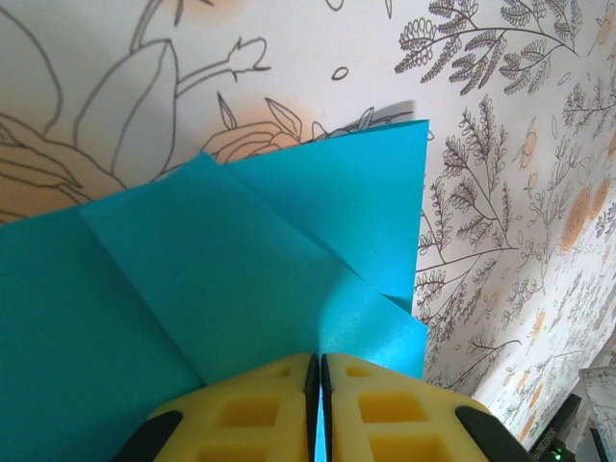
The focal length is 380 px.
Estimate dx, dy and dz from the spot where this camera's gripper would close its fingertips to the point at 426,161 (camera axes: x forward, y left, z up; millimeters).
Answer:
(7, -29, 53)

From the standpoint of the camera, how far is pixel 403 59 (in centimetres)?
8.3

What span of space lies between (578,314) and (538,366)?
80 millimetres

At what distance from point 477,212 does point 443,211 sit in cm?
2.4

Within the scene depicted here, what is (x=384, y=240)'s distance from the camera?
0.093m

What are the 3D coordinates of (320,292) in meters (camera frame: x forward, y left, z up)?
(0.084, -0.002, -0.013)

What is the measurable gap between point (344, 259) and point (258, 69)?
4.4 cm

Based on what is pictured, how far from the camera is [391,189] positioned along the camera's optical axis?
8.9 cm

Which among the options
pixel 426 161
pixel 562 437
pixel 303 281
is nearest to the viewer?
pixel 303 281

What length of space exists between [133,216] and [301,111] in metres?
0.035

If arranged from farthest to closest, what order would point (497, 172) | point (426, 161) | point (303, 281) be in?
point (497, 172), point (426, 161), point (303, 281)

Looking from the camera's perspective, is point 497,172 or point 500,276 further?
point 500,276

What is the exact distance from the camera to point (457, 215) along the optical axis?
0.121 meters

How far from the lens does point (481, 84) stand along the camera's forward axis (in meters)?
0.107

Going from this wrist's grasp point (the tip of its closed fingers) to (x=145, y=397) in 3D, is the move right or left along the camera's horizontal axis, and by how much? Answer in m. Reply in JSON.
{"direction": "left", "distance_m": 0.031}

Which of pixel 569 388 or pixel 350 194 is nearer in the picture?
pixel 350 194

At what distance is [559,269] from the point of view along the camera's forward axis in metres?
0.227

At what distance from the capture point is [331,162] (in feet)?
0.248

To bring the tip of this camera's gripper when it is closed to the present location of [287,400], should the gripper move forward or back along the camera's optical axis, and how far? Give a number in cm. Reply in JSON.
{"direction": "back", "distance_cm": 2.7}

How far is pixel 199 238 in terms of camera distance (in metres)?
0.062

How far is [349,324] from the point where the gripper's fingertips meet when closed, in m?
0.014

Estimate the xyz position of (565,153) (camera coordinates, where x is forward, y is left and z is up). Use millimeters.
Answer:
(170, -117, 36)

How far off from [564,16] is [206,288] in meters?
0.148

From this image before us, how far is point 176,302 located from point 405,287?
0.216 ft

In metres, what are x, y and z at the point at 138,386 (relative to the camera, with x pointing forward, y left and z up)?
(0.064, 0.030, -0.026)

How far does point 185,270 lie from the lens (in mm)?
62

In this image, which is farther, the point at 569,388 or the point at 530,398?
the point at 569,388
